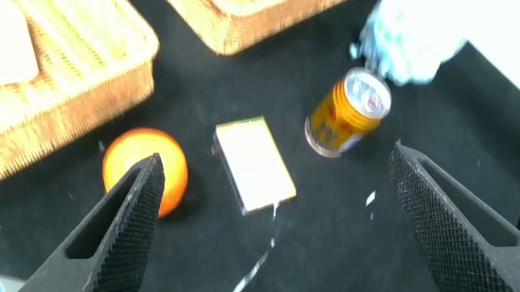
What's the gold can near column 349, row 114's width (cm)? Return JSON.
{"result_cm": 6.4}
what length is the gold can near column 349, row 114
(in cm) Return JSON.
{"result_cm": 11.0}
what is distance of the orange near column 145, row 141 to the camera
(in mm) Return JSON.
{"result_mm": 257}
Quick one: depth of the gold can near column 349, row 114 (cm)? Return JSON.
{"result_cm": 33.4}
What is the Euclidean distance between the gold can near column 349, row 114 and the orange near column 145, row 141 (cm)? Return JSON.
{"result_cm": 21.3}
